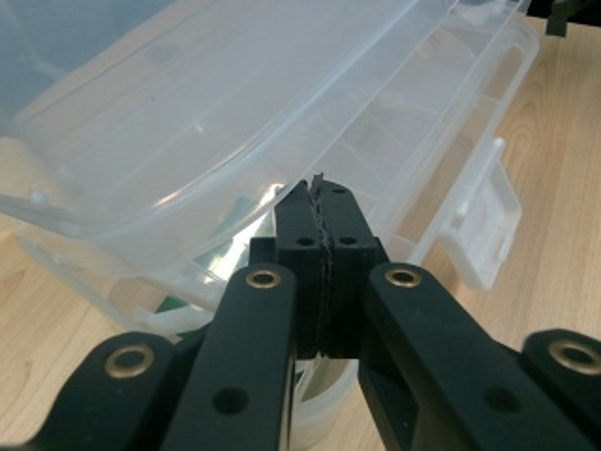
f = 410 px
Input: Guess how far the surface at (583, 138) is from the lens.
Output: 37.1 cm
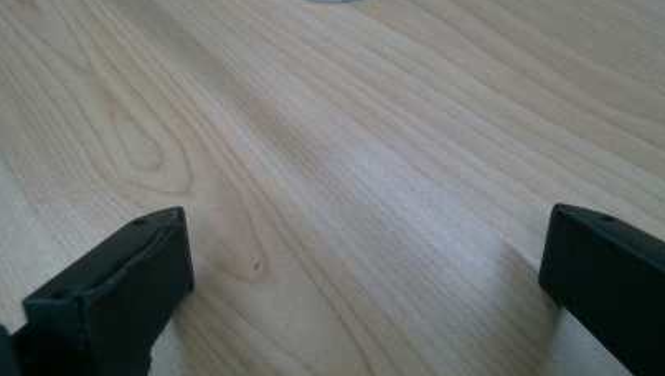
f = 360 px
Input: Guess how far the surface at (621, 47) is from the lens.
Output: 13.6 cm
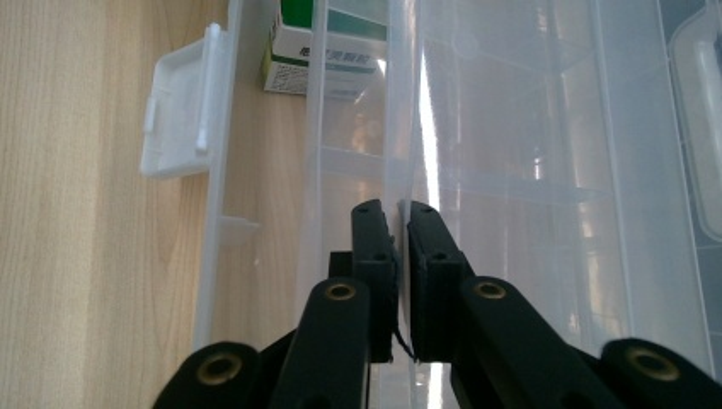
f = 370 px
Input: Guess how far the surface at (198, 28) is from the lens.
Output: 26.9 cm
